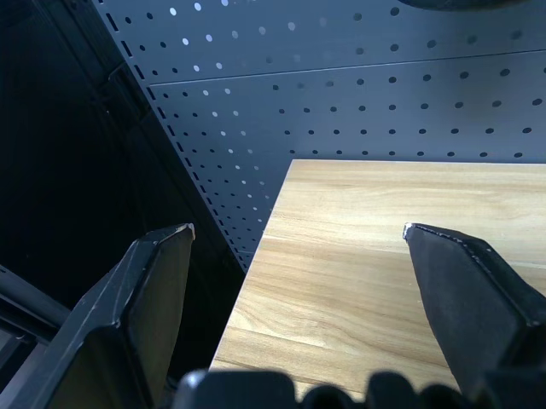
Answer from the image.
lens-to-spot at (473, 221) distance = 25 cm
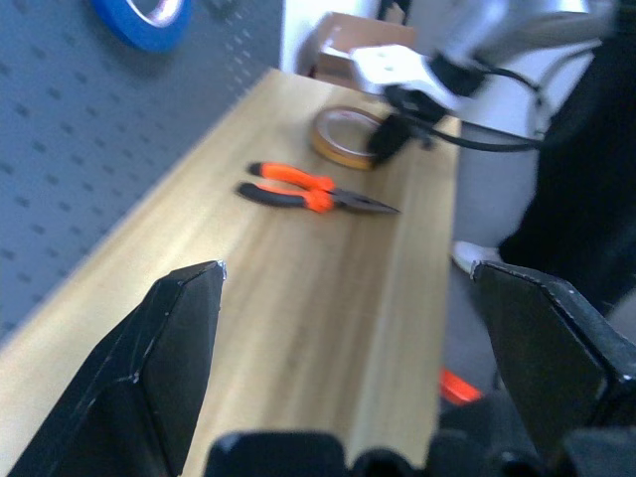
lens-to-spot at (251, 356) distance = 28 cm
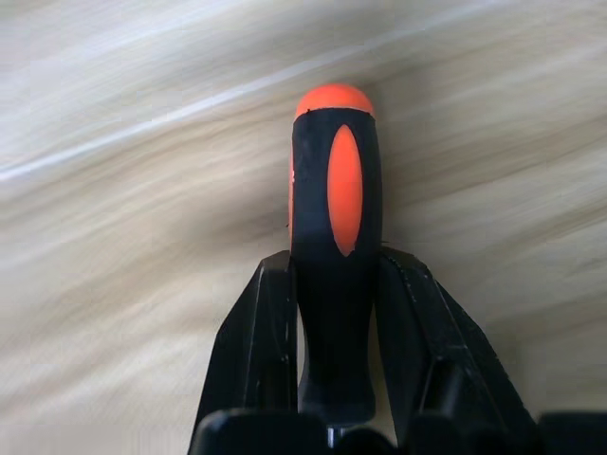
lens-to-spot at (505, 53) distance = 12 cm
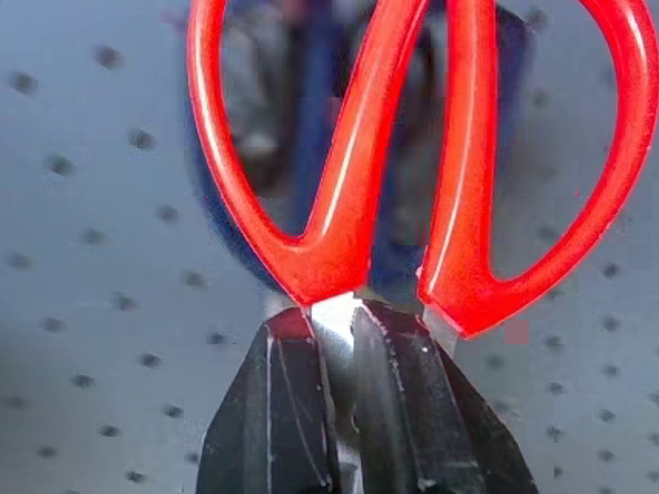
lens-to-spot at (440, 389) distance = 8 cm
